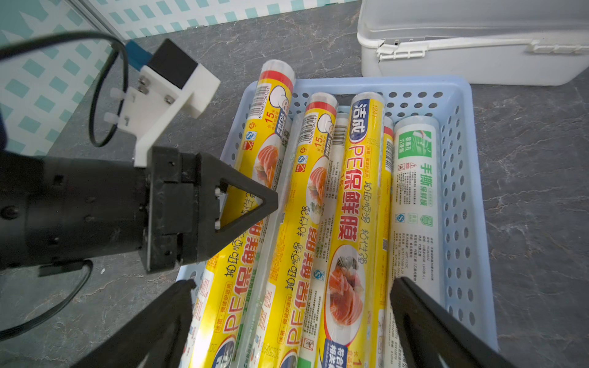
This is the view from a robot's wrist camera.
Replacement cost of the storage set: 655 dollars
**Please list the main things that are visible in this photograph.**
Robot gripper, cables, packaged rolls, plastic basket, lidded container

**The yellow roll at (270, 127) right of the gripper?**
No

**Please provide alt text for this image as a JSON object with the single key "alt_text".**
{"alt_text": "A black robot gripper above a light blue plastic basket of packaged rolls on a dark grey surface."}

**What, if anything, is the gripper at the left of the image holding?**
The gripper does not appear to be holding anything.

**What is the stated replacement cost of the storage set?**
655 dollars

